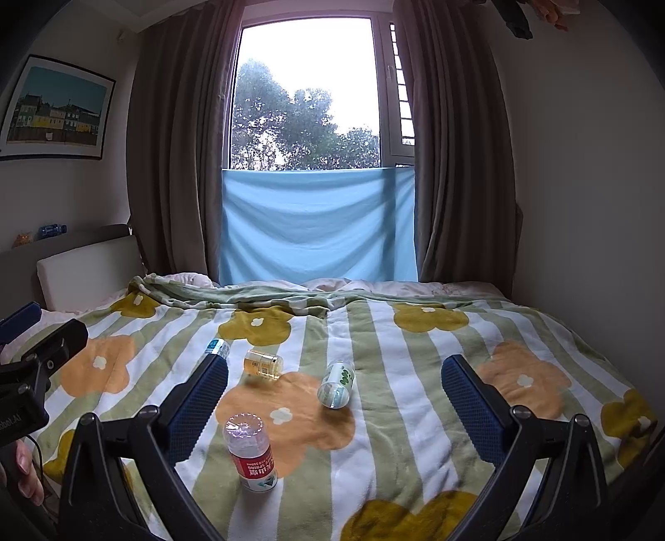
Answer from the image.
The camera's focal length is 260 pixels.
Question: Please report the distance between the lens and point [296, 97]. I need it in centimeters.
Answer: approx. 114.9 centimeters

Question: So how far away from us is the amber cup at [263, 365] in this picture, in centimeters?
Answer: approx. 54.6 centimeters

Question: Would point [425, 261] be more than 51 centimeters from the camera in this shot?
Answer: yes

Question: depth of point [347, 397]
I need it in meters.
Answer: approx. 0.452 meters

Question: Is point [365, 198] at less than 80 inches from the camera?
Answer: yes

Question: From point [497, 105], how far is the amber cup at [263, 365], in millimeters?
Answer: approx. 1605 millimeters

